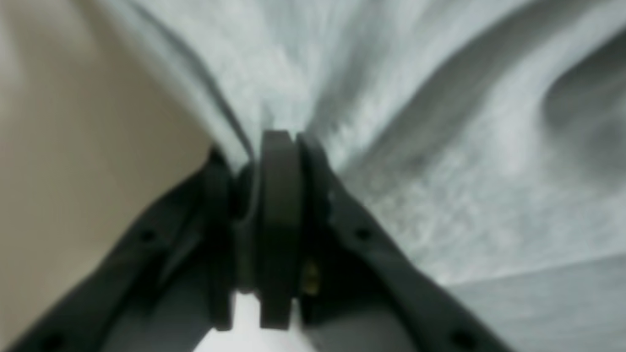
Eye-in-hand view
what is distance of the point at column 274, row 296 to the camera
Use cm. ~9.5cm
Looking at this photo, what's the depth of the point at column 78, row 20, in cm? ~12.7cm
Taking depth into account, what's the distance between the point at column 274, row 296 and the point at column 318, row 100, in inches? ~2.4in
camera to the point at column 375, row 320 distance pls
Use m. ~0.076m
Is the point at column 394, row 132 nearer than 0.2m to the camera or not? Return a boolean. True
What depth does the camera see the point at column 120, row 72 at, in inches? ~5.1in
